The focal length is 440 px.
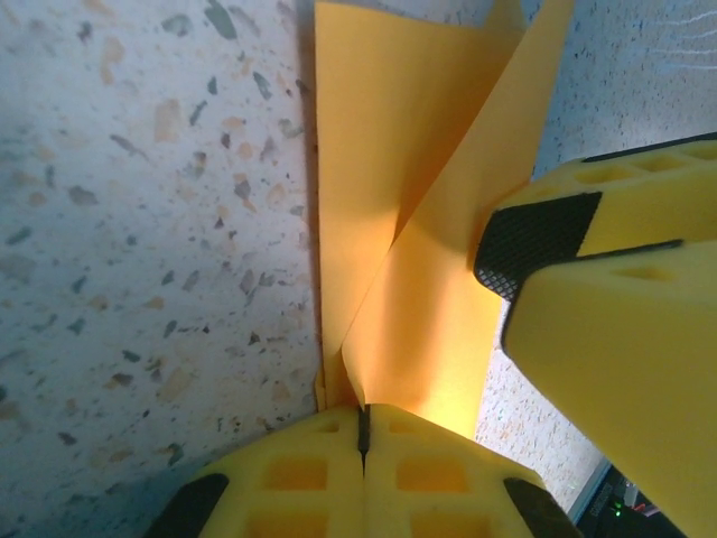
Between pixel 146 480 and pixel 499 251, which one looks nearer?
pixel 146 480

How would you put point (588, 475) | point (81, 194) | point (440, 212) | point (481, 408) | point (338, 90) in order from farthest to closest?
point (588, 475) > point (481, 408) > point (440, 212) > point (338, 90) > point (81, 194)

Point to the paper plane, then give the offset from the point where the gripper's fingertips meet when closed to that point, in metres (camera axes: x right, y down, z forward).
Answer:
(380,168), offset (0.003, -0.052, -0.014)

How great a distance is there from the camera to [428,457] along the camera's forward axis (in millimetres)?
69

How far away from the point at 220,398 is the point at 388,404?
0.042 metres

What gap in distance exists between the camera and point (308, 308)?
3.07 inches

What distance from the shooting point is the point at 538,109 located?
0.100 m

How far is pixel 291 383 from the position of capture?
7.9cm

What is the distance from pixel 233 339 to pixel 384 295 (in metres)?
0.033

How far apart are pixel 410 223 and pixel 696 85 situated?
306 mm

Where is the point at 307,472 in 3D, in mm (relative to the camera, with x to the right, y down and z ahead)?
(-8, 33, 70)

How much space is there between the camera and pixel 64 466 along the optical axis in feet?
0.177

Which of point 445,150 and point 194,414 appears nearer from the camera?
point 194,414

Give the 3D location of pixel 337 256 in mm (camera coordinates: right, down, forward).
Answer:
(-4, -2, 78)

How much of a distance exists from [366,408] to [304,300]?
0.084ft

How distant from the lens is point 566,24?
0.097 meters

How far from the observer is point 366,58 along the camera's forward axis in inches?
2.81

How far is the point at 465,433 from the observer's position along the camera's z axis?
12.9cm
